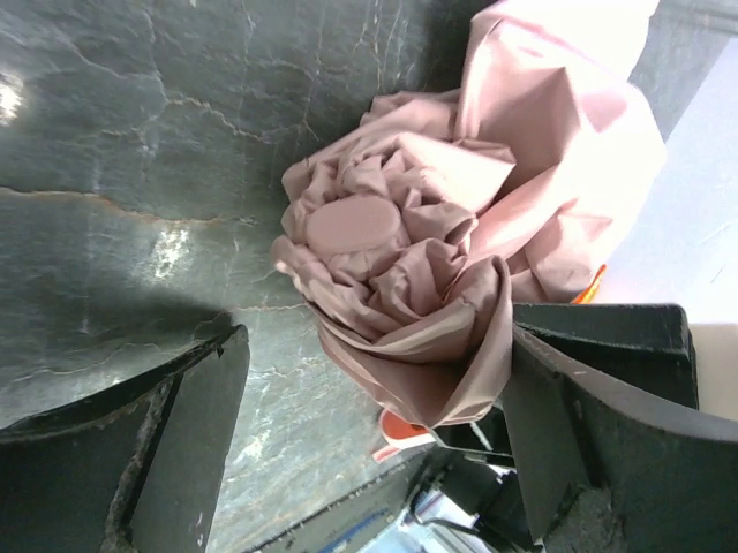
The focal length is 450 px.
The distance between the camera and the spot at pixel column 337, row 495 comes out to 330 millimeters.
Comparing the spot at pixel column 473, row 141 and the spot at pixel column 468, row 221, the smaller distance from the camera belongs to the spot at pixel column 468, row 221.
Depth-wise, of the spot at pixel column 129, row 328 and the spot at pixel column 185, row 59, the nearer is the spot at pixel column 185, row 59.
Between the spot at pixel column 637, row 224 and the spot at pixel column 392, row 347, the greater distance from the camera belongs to the spot at pixel column 637, row 224.
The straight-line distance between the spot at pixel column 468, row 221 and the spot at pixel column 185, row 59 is 77 millimeters.
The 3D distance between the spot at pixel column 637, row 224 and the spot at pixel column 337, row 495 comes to 694 millimeters.
